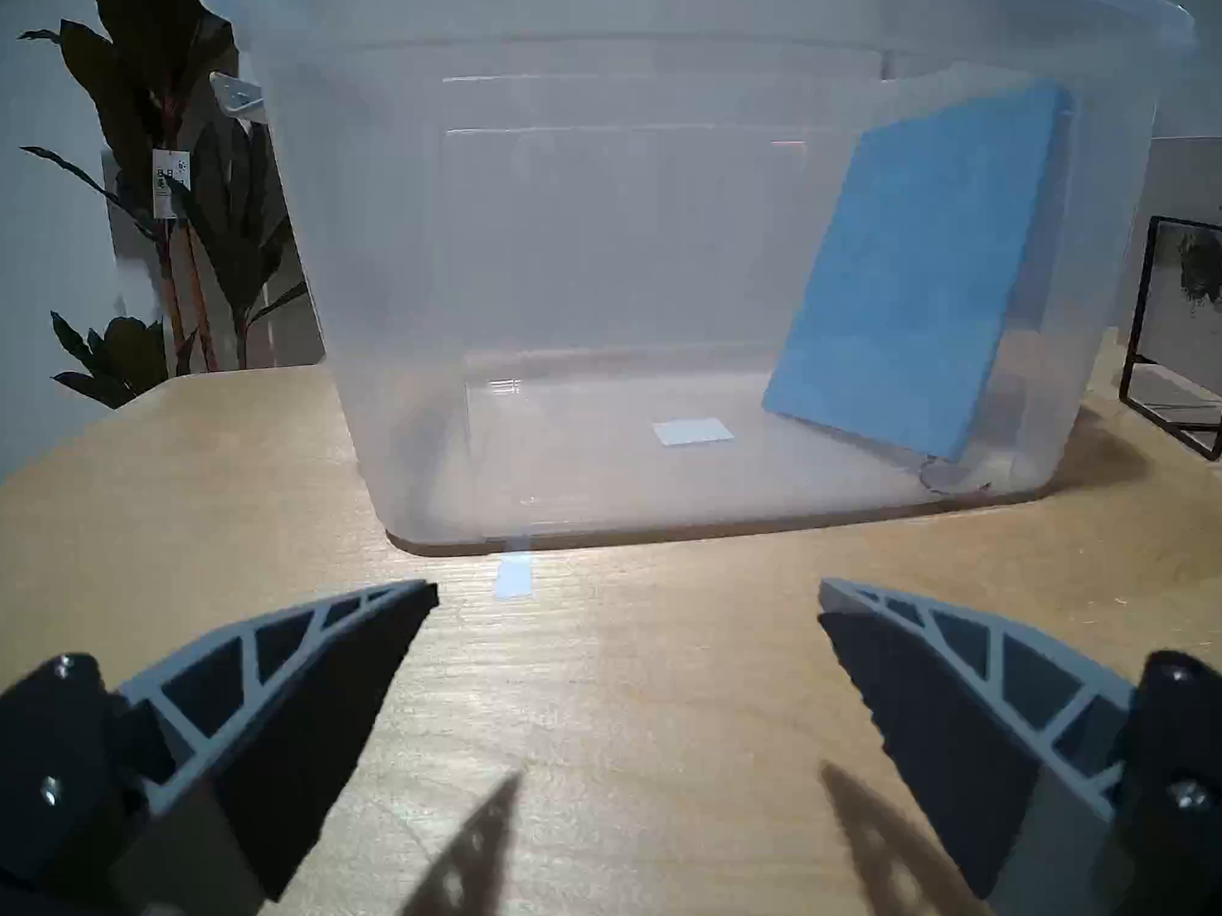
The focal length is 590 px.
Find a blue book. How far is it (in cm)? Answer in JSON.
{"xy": [897, 329], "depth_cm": 23.2}
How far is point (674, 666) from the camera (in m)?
0.190
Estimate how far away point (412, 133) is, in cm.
18.0
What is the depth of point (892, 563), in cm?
23.7
